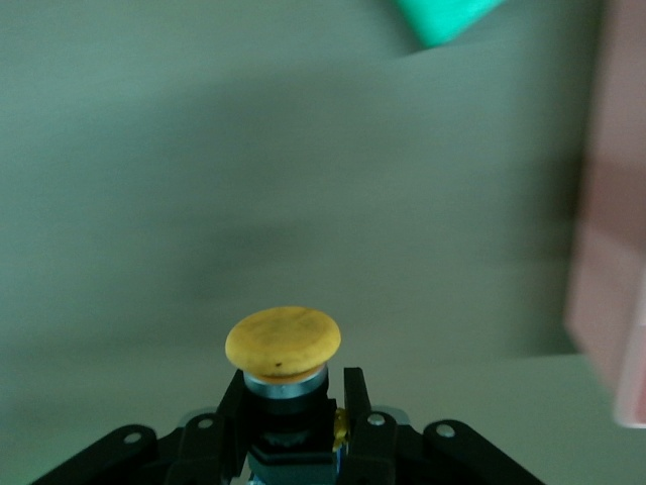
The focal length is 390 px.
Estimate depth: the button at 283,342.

12.5 centimetres

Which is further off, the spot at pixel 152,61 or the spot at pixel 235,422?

The spot at pixel 152,61

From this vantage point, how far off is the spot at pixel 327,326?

13.3 centimetres

